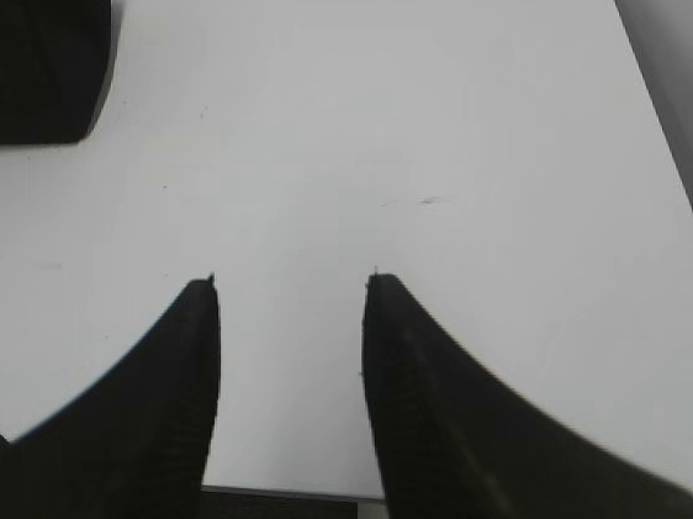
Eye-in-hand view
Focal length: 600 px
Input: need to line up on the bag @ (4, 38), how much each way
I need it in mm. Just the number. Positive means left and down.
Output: [167, -11]
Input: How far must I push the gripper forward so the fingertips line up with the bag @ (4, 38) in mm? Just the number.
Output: 273
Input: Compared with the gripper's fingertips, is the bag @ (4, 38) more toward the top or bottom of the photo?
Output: top
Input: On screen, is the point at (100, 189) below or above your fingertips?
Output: above
